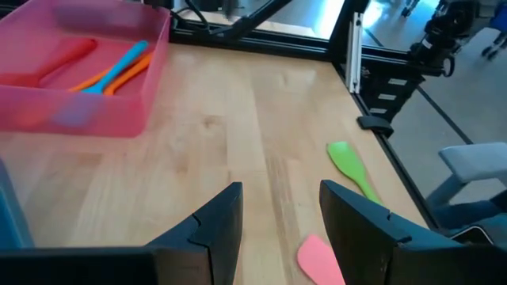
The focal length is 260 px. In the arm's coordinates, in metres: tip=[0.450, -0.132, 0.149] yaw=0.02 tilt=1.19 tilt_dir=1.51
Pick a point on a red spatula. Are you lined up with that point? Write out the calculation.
Red spatula: at (17, 79)
Spot straight below the gripper: below the picture
Error right in the picture ≈ -0.291 m
Error up in the picture ≈ 0.221 m
Picture right, in the arm's axes = (cos(yaw), sin(yaw)) = (cos(0.02), sin(0.02)) = (1.000, 0.020)
Picture up, in the arm's axes = (-sin(yaw), cos(yaw)) = (-0.020, 1.000)
Move = error right × picture right + error up × picture up = -0.291 × (1.000, 0.020) + 0.221 × (-0.020, 1.000) = (-0.295, 0.215) m
Target = tip + move = (0.450, -0.132) + (-0.295, 0.215) = (0.155, 0.083) m
Distance to move = √((-0.295)² + 0.215²) = 0.365 m
Lined up (within 0.02 m)? 0.365 ≥ 0.02, so no
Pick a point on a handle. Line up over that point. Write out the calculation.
Handle: at (87, 46)
Spot straight below the gripper: below the picture
Error right in the picture ≈ -0.262 m
Error up in the picture ≈ 0.339 m
Picture right, in the arm's axes = (cos(yaw), sin(yaw)) = (cos(0.02), sin(0.02)) = (1.000, 0.020)
Picture up, in the arm's axes = (-sin(yaw), cos(yaw)) = (-0.020, 1.000)
Move = error right × picture right + error up × picture up = -0.262 × (1.000, 0.020) + 0.339 × (-0.020, 1.000) = (-0.269, 0.334) m
Target = tip + move = (0.450, -0.132) + (-0.269, 0.334) = (0.181, 0.202) m
Distance to move = √((-0.269)² + 0.334²) = 0.429 m
Already lined up (within 0.02 m)? 0.429 ≥ 0.02, so no
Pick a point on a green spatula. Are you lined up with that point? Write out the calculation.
Green spatula: at (345, 159)
Spot straight below the gripper: below the picture
Error right in the picture ≈ 0.141 m
Error up in the picture ≈ 0.176 m
Picture right, in the arm's axes = (cos(yaw), sin(yaw)) = (cos(0.02), sin(0.02)) = (1.000, 0.020)
Picture up, in the arm's axes = (-sin(yaw), cos(yaw)) = (-0.020, 1.000)
Move = error right × picture right + error up × picture up = 0.141 × (1.000, 0.020) + 0.176 × (-0.020, 1.000) = (0.137, 0.179) m
Target = tip + move = (0.450, -0.132) + (0.137, 0.179) = (0.587, 0.047) m
Distance to move = √(0.137² + 0.179²) = 0.225 m
Lined up (within 0.02 m)? 0.225 ≥ 0.02, so no
